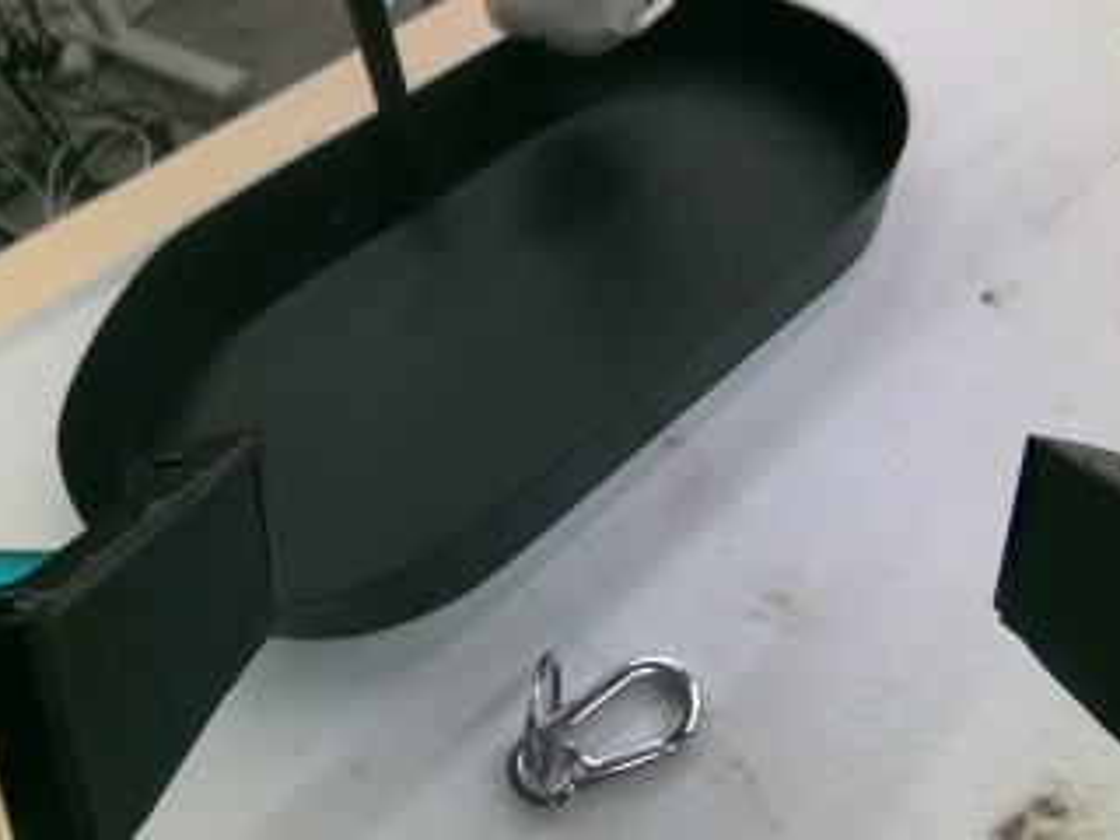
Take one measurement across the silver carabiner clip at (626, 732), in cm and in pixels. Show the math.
Physical size ≈ 3.9 cm
Edges: (528, 727), (688, 736)
Size in pixels = sqrt((688 - 528)^2 + (736 - 727)^2) = 160 px
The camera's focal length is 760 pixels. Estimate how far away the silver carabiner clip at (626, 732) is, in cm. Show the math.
Depth = focal length * physical size / size in pixels = 760 * 3.9 / 160 = 18.5 cm
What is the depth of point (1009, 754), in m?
0.175
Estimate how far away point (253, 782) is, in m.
0.188
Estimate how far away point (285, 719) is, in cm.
19.6
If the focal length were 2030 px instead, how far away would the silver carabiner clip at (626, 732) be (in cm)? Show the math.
Depth = focal length * physical size / size in pixels = 2030 * 3.9 / 160 = 49.5 cm
